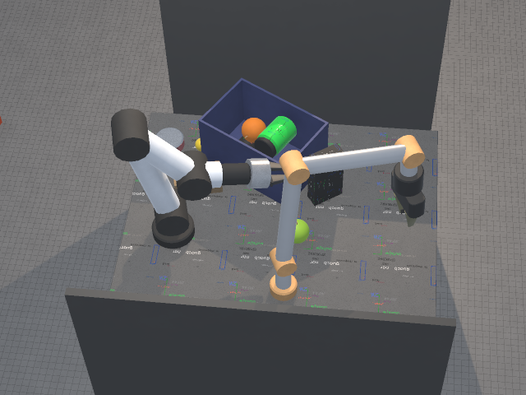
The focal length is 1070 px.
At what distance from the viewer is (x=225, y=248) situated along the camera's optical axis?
290.7cm

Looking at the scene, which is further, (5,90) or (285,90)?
(5,90)

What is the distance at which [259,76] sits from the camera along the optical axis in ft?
11.439

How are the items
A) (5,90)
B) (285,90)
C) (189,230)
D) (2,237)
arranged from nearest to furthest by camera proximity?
1. (189,230)
2. (285,90)
3. (2,237)
4. (5,90)

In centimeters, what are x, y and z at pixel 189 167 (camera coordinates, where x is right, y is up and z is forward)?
(-18.4, 7.5, 269.1)

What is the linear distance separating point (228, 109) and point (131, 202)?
386 mm

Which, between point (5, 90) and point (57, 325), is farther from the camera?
point (5, 90)

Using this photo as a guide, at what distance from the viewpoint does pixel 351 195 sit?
3010mm

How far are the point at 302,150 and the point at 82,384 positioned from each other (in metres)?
1.135

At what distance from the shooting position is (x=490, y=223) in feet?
12.460

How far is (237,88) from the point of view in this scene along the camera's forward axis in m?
3.065

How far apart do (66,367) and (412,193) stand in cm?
143.6

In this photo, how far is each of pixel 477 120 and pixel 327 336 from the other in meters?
1.894

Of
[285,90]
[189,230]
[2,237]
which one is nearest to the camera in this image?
[189,230]

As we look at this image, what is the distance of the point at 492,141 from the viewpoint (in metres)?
4.035

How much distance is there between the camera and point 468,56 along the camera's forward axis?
169.92 inches

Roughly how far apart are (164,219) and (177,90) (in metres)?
0.873

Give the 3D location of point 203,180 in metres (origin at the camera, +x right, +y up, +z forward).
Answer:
(-0.149, 0.042, 2.688)

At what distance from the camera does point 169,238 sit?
288.8 cm

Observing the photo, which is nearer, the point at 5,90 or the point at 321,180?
the point at 321,180

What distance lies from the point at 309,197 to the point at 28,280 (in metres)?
1.199

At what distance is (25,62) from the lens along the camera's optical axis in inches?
171.25

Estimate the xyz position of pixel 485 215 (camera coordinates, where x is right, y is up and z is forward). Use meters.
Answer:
(0.791, -0.063, 3.821)
